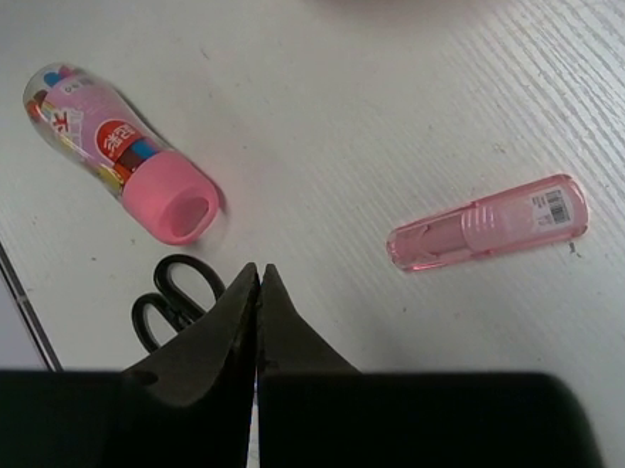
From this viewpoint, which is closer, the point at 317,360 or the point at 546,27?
the point at 317,360

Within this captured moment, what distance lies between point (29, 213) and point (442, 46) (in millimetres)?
291

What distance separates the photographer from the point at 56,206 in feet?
1.191

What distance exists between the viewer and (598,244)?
23.7 cm

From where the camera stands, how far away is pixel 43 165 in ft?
1.204

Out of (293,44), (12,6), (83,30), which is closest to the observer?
(293,44)

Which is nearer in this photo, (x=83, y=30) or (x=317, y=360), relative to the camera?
(x=317, y=360)

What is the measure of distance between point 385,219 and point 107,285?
18.5cm

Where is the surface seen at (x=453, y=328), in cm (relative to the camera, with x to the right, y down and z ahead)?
(6.5, 4.3, 26.2)

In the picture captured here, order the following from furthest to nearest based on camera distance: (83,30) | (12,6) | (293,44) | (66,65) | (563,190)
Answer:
1. (12,6)
2. (83,30)
3. (66,65)
4. (293,44)
5. (563,190)

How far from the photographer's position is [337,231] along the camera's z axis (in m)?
0.284

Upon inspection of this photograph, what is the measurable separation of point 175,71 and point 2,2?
0.557ft

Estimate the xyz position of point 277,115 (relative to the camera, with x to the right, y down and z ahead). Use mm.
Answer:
(-19, -63, 295)

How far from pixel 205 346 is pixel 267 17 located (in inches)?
9.68

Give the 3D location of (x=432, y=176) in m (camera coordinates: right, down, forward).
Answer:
(0.056, -0.027, 0.264)

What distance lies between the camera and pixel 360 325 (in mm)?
280

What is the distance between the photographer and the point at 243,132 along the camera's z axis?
30.3 centimetres

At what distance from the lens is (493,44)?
0.251m

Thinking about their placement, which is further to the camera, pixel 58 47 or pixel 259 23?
pixel 58 47

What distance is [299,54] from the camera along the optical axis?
289 mm

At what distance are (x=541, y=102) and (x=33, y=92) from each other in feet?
0.881

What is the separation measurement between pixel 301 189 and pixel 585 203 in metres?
0.132

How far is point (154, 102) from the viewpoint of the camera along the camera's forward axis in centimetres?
32.8
